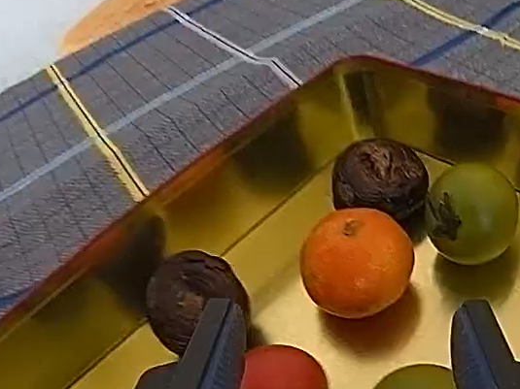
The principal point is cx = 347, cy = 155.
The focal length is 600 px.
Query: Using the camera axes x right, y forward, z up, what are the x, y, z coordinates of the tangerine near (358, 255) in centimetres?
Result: (0.4, 19.9, -3.1)
